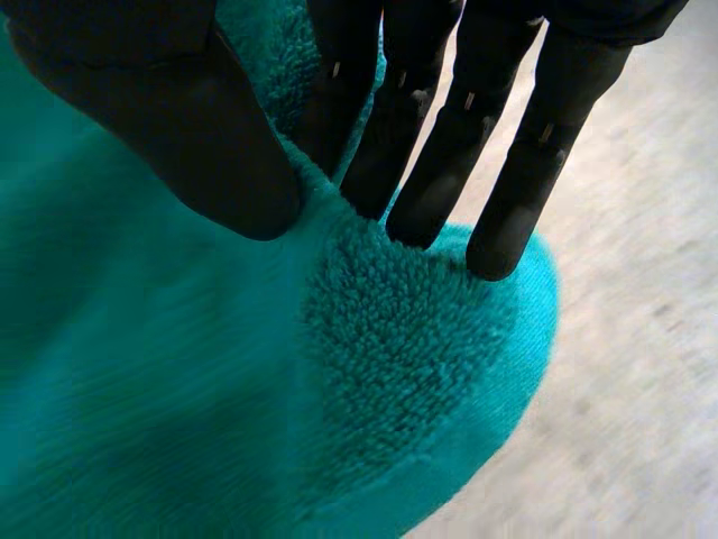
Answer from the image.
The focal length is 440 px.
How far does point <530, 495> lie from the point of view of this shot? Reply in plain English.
Looking through the camera, point <530, 495> is about 45.1 cm away.
